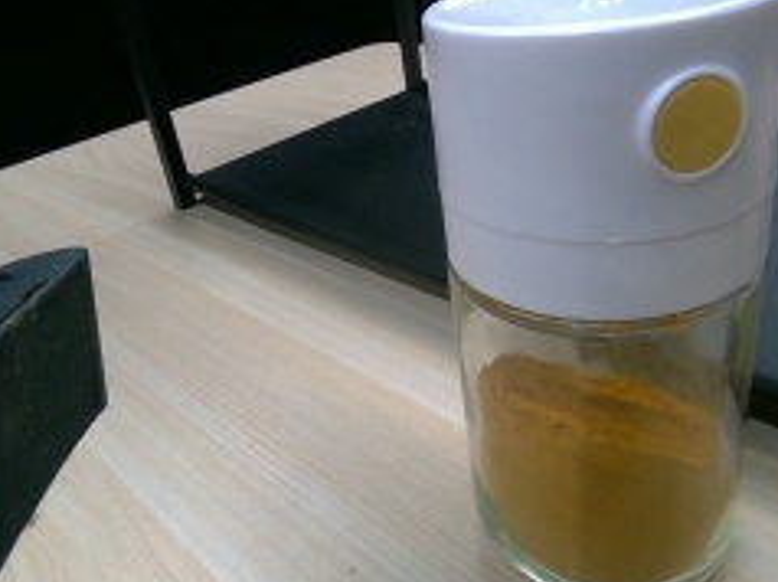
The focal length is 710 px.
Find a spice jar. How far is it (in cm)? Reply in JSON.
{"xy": [609, 67], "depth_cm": 9.4}
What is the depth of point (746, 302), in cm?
11.8
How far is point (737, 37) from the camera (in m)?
0.095
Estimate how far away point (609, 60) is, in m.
0.094
